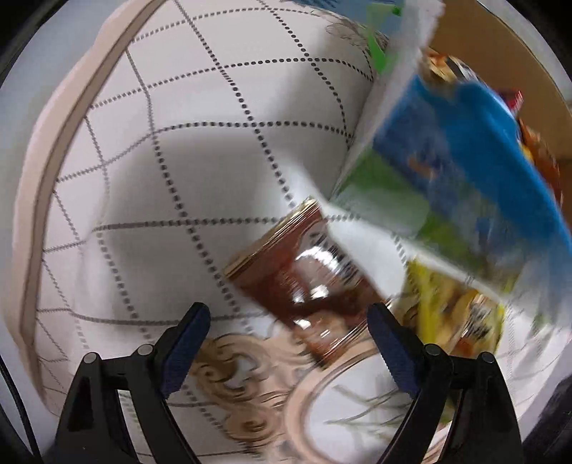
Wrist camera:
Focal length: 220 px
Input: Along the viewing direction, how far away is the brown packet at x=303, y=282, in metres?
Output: 0.115 metres
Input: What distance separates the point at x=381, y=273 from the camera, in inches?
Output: 4.9 inches
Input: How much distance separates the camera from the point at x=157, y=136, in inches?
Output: 3.9 inches
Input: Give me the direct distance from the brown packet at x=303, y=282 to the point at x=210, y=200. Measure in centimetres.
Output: 6.5 centimetres
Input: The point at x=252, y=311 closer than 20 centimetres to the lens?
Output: Yep
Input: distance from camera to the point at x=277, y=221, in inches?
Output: 4.4 inches
